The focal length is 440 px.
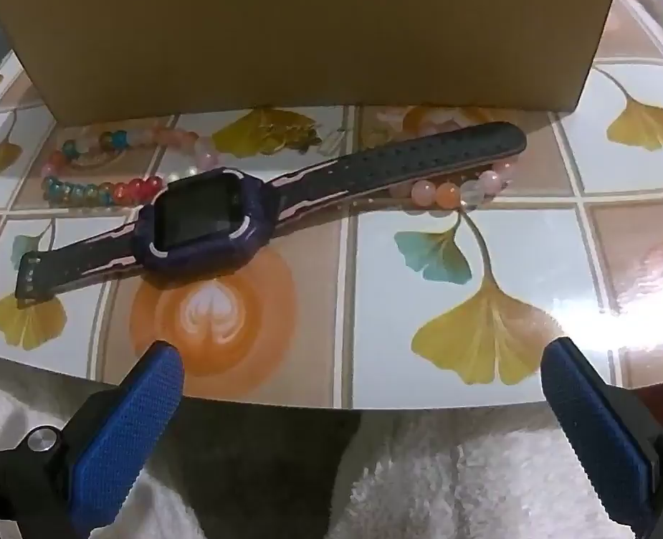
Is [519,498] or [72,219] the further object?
[72,219]

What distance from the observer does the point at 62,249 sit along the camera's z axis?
17.2 cm

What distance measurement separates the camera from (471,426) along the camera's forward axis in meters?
0.135

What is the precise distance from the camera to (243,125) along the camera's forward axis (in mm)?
204

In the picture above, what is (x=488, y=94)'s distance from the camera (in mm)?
183

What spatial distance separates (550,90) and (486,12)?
55mm

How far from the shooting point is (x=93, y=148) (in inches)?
8.37

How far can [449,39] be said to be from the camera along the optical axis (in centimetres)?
15.9

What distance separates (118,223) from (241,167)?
6.4cm

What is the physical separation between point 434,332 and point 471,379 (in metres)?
0.020

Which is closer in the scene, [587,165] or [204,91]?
[587,165]

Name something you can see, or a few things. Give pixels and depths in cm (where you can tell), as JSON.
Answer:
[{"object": "purple watch", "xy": [208, 223], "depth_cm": 15.9}, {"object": "pink bead bracelet", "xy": [451, 190]}]

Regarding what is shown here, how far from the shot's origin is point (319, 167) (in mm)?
170

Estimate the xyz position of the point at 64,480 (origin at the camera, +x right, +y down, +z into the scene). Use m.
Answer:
(-0.049, 0.039, 0.062)

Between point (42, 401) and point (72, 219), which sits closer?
point (42, 401)

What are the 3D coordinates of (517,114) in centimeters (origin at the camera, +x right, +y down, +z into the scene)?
(8.9, -7.4, 18.8)

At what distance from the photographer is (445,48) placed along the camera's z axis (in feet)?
0.537
